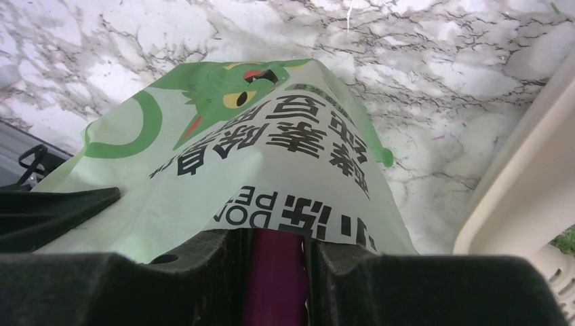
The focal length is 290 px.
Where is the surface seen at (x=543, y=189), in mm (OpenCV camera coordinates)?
(161, 15, 184)

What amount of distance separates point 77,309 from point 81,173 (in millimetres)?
206

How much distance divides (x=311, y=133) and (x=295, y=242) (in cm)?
5.2

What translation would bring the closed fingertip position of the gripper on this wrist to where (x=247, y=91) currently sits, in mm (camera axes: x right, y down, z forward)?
(-25, -72, 65)

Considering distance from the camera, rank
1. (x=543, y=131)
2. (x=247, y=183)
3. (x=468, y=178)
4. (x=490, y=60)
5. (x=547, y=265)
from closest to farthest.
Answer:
(x=247, y=183), (x=543, y=131), (x=547, y=265), (x=490, y=60), (x=468, y=178)

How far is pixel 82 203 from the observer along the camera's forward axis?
0.175 metres

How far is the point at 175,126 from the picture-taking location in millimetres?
219

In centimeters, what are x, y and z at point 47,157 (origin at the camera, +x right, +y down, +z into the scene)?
(-38.6, -1.1, 46.5)

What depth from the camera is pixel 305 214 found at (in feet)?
0.337

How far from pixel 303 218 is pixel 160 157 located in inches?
5.58

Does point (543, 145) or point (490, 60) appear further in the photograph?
point (490, 60)

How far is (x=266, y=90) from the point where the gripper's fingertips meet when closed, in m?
0.088

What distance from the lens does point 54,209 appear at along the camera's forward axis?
172 mm

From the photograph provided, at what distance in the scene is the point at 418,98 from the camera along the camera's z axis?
0.926 ft

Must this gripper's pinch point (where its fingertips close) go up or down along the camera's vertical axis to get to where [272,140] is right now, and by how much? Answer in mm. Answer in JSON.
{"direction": "up", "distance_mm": 29}

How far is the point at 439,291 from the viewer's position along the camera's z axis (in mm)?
32

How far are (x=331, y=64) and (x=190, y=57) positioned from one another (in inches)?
6.45

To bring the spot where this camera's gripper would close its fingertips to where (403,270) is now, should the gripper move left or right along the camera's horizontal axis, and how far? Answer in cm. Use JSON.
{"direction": "right", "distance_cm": 1.8}

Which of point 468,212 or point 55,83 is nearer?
point 468,212

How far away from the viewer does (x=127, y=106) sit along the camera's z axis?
0.746 ft

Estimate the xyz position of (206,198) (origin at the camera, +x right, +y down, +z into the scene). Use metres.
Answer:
(-0.034, 0.014, 0.121)

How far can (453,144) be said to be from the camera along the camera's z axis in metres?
0.288

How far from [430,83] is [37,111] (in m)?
0.547

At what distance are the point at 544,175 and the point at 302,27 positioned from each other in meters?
0.232

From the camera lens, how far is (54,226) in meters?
0.155

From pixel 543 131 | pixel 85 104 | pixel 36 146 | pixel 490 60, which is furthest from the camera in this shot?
pixel 36 146

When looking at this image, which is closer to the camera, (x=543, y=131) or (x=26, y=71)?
(x=543, y=131)
